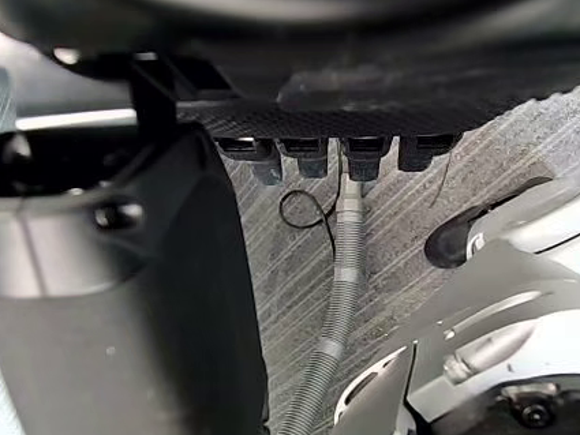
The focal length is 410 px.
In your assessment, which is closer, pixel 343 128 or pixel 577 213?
pixel 343 128

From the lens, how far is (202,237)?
0.06 metres

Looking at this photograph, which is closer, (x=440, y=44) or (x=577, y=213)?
(x=440, y=44)

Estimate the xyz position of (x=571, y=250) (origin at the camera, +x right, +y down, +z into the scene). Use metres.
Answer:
(0.166, 0.019, 0.229)

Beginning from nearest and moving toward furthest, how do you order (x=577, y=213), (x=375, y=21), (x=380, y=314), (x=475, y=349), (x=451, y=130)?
(x=375, y=21), (x=451, y=130), (x=475, y=349), (x=577, y=213), (x=380, y=314)

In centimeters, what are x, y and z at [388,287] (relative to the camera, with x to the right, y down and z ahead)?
(17.6, 12.5, 71.5)

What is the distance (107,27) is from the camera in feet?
0.16

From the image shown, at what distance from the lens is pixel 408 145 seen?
0.12 metres

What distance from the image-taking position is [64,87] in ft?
0.18

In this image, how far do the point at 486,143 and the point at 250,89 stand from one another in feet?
2.08

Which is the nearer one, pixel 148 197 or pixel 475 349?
pixel 148 197

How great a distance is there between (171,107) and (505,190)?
634mm

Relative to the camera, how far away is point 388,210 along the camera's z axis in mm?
710

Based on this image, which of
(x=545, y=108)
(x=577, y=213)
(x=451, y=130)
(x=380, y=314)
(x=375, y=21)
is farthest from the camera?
(x=380, y=314)

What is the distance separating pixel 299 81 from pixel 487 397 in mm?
107

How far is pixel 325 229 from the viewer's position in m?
0.71

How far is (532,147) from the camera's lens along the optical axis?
1.888 feet

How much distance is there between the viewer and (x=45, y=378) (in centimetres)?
5.1

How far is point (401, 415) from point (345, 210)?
1.732 feet

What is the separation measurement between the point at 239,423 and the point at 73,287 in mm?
35

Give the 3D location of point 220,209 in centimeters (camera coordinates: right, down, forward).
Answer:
(-1.0, -0.1, 6.5)

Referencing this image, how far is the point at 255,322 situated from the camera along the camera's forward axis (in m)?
0.07
